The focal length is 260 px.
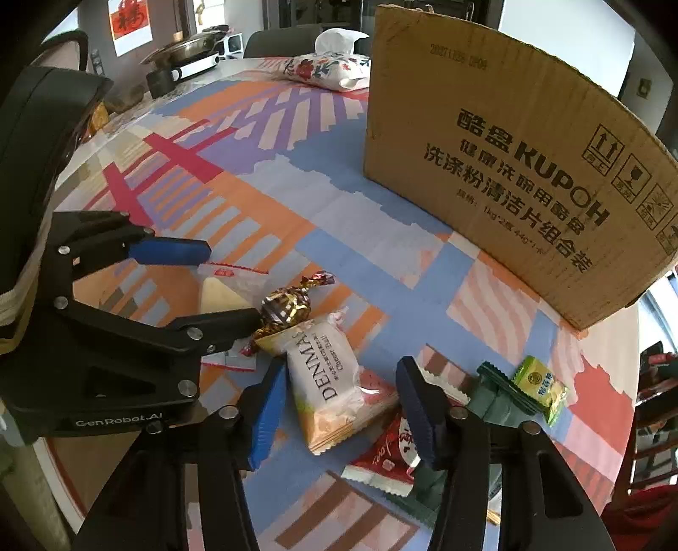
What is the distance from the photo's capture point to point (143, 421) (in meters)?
0.062

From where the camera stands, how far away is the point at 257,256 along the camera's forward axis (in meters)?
0.166

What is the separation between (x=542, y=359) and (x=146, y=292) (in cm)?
28.0

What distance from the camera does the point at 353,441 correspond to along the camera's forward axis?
11.4cm

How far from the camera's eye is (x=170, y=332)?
0.282 ft

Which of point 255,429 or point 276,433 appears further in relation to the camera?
point 276,433

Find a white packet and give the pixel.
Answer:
(334, 381)

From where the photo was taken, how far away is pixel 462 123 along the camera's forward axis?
11.4 centimetres

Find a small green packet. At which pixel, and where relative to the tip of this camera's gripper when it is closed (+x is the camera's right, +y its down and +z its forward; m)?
[538,386], offset (0.116, 0.020, -0.013)

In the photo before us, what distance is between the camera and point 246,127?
265 millimetres

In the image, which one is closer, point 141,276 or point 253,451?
point 253,451

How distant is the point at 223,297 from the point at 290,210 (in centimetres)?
8.9

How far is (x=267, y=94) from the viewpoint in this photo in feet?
1.089

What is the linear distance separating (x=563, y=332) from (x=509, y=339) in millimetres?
59

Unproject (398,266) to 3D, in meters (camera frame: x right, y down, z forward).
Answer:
(0.036, -0.016, 0.165)

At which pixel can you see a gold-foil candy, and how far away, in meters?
(284, 309), 0.130 meters

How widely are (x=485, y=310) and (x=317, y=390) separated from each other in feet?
0.381

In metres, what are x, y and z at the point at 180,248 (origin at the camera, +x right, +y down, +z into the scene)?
(-0.102, -0.028, 0.140)

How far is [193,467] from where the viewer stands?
101 mm

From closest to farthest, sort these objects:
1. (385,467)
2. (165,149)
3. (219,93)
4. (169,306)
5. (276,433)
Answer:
1. (385,467)
2. (276,433)
3. (169,306)
4. (165,149)
5. (219,93)

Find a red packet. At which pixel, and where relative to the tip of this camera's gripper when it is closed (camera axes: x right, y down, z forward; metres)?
[381,457], offset (0.016, 0.035, -0.033)
